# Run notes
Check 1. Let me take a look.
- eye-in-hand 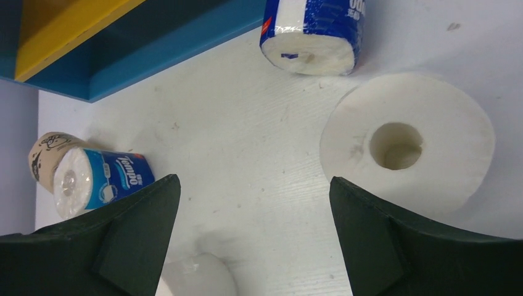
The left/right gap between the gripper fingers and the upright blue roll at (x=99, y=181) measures 227mm to the left.
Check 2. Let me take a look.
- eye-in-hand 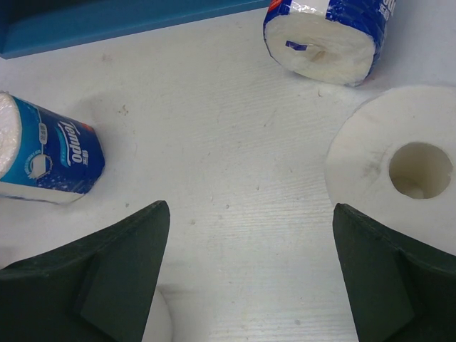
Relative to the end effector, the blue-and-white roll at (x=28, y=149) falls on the left.
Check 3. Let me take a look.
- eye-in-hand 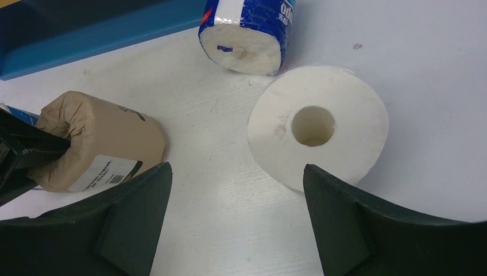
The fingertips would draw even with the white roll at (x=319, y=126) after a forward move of 79mm.
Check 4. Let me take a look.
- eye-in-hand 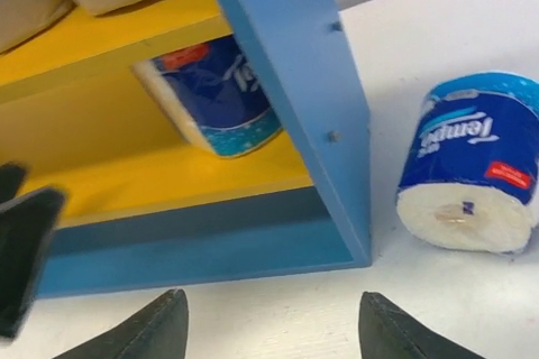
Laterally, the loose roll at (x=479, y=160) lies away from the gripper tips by 141mm to the right.
